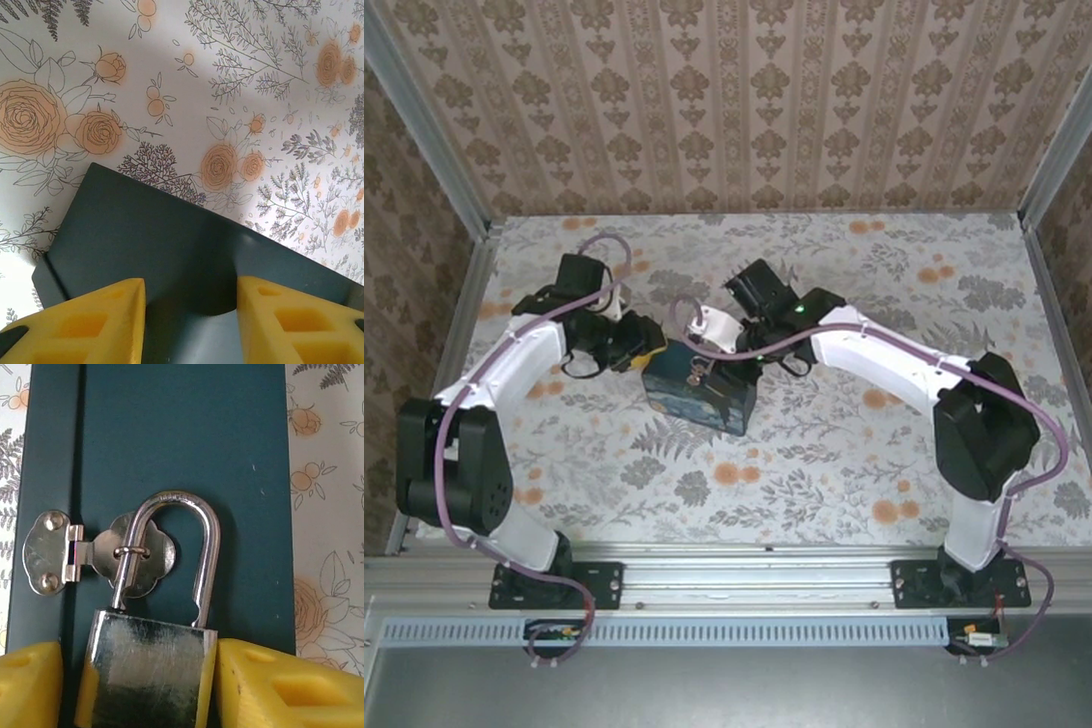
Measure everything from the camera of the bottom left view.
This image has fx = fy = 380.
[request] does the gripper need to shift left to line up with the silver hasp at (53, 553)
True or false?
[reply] True
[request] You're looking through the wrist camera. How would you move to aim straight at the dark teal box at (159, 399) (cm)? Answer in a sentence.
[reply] In the wrist camera view, aligning the jaws with the dark teal box at (159, 399) takes a move of 0.7 cm to the right and 5.6 cm up.
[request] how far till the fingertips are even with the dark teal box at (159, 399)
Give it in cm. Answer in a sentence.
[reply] Measured along the approach axis, the fingertips are short of the dark teal box at (159, 399) by 4.4 cm.
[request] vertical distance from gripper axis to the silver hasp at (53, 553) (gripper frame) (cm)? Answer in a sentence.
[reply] The up/down offset of the silver hasp at (53, 553) from the tool axis, in the end effector's frame, is 2.1 cm up.
